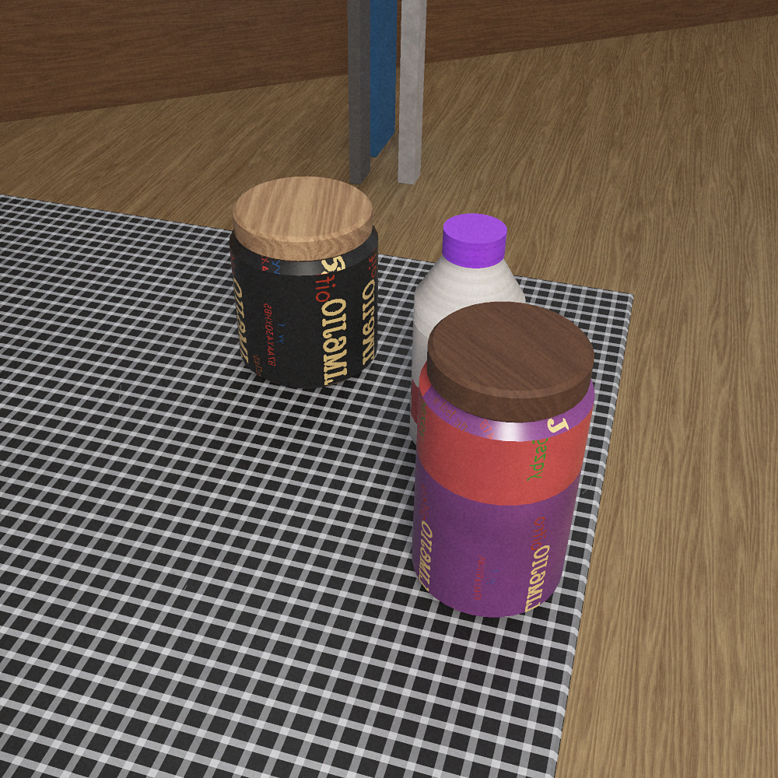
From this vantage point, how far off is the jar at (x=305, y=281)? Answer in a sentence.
The camera is separated from the jar at (x=305, y=281) by 0.50 m.
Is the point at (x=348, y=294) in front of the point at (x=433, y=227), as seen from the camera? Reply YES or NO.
YES.
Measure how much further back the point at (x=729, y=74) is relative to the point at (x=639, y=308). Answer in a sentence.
Taking the point at (x=639, y=308) as the reference, the point at (x=729, y=74) is farther away by 1.24 m.
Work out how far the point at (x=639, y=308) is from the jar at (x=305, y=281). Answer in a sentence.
The estimated distance from the jar at (x=305, y=281) to the point at (x=639, y=308) is 1.75 m.
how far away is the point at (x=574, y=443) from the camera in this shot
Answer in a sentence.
From where the picture was taken, the point at (x=574, y=443) is about 0.36 m away.
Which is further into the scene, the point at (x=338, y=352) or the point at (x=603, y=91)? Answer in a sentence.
Between the point at (x=338, y=352) and the point at (x=603, y=91), the greater distance from the camera belongs to the point at (x=603, y=91).
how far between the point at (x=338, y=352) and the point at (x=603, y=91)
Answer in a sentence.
The actual distance between the point at (x=338, y=352) and the point at (x=603, y=91) is close to 2.96 m.
